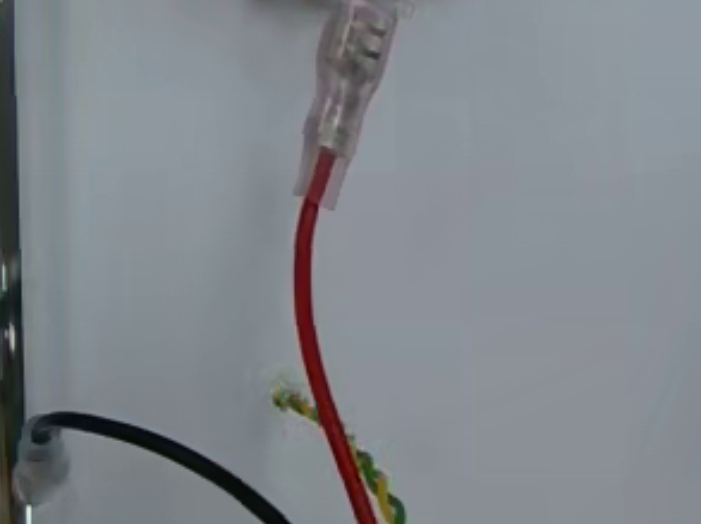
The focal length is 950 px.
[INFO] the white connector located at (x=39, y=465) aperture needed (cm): 1.1
